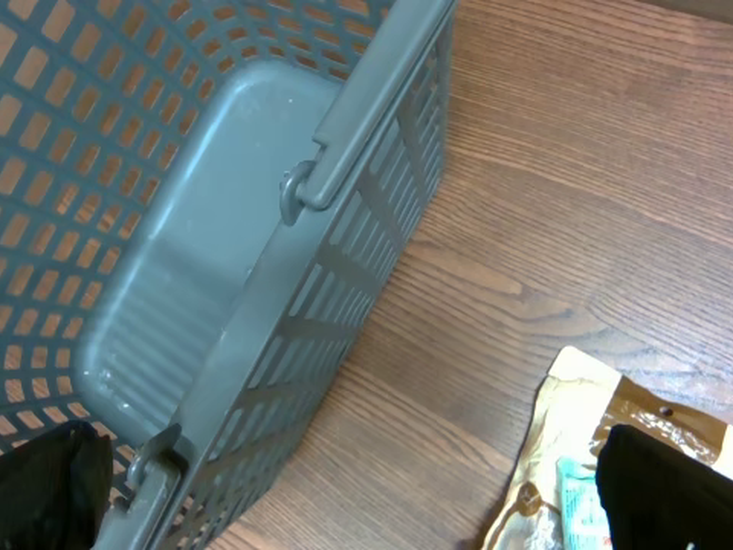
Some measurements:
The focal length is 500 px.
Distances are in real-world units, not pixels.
distance from point <695, 408> to point <431, 449>: 19 cm
distance from point <312, 292> to point <410, 420>: 22 cm
distance from point <364, 109> to point <568, 45>: 35 cm
